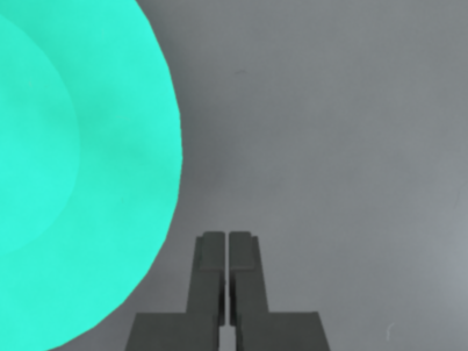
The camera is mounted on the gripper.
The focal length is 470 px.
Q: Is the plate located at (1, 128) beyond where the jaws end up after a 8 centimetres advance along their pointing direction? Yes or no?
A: no
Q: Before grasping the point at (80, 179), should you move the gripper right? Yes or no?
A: no
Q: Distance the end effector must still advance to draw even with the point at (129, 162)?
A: 2.9 centimetres
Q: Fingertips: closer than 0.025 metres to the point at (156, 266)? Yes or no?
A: no
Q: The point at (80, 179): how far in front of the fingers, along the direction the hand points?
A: 3.7 centimetres
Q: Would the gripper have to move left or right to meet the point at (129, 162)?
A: left
